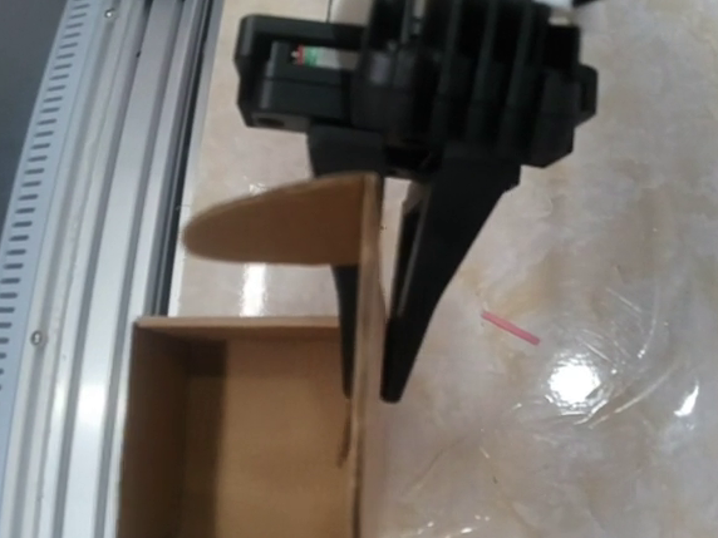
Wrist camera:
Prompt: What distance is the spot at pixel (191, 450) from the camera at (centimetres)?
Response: Around 30.6 centimetres

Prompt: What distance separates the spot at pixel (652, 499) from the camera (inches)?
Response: Around 12.3 inches

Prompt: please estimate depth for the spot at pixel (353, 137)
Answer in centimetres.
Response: Around 16.0 centimetres

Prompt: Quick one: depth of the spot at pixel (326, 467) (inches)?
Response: Around 11.5 inches

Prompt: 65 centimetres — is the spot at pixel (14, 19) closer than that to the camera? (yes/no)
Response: Yes

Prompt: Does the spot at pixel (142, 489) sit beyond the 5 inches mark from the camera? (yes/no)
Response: Yes

